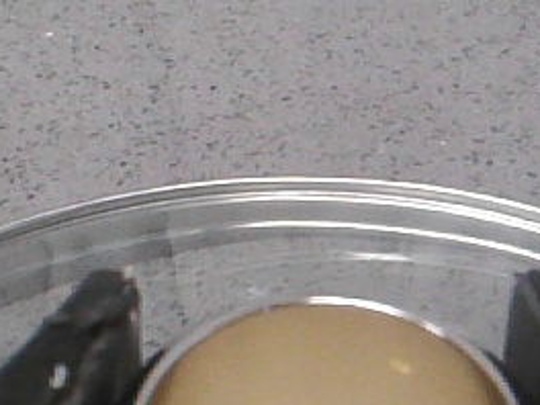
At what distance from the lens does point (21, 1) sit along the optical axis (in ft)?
1.132

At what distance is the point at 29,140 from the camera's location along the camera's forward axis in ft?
0.907

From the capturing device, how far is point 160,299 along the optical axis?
22.2 cm

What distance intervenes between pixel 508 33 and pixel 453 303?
4.87 inches

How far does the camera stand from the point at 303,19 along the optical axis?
0.324 metres

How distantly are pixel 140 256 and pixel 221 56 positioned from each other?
94mm

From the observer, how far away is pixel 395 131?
270 mm

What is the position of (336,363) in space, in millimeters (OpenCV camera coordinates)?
(7, 16, 101)

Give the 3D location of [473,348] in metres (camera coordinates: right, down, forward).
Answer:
(0.021, 0.015, 0.103)

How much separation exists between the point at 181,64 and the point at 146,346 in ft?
0.388

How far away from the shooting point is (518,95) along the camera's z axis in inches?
11.03

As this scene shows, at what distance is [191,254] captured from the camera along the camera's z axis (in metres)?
0.233

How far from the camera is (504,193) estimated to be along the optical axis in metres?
0.245

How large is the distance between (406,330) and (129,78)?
0.209 m

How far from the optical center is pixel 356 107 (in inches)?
11.04

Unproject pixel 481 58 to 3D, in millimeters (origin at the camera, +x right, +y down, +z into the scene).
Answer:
(64, -43, 298)

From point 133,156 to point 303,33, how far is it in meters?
0.079
